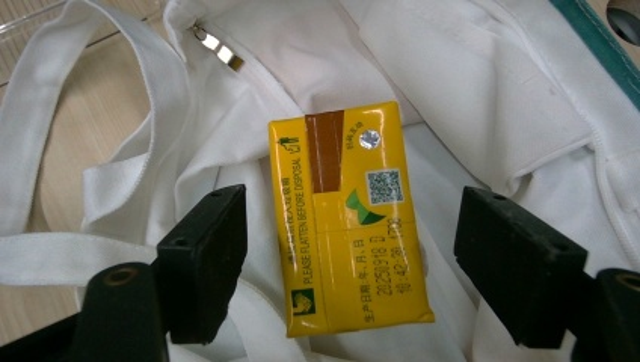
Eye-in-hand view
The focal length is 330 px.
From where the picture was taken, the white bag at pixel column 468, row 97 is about eighteen centimetres away.
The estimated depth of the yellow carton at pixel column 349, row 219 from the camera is nine centimetres.
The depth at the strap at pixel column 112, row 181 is fifteen centimetres.
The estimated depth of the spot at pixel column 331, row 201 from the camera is nine centimetres.
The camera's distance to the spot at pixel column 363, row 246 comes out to nine centimetres.
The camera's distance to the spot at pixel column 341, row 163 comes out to ten centimetres.
